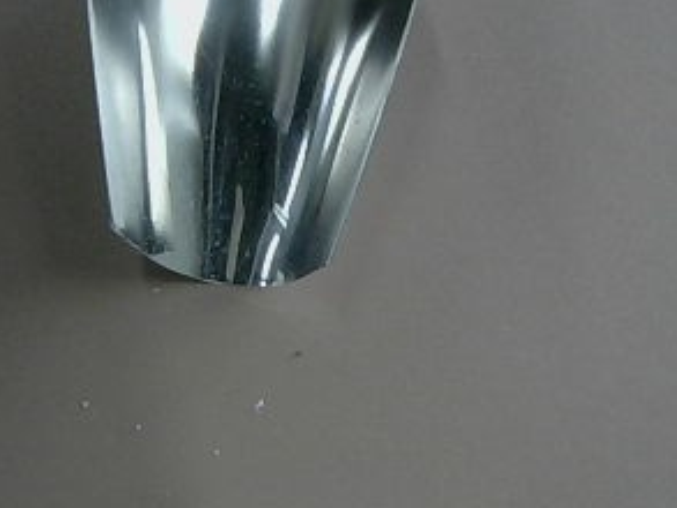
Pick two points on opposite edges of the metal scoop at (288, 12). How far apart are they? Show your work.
Physical size ≈ 9.4 cm
Endpoints: (88, 12), (412, 12)
Apparent size = 412 - 88 = 324 px
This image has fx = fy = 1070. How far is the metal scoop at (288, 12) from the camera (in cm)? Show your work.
Distance from the camera = focal length × physical size / apparent size = 1070 × 9.4 / 324 = 31.0 cm
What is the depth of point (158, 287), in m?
0.35
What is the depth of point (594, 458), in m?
0.35
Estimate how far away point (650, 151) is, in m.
0.35
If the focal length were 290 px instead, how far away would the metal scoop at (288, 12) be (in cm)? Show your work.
Distance from the camera = focal length × physical size / apparent size = 290 × 9.4 / 324 = 8.4 cm
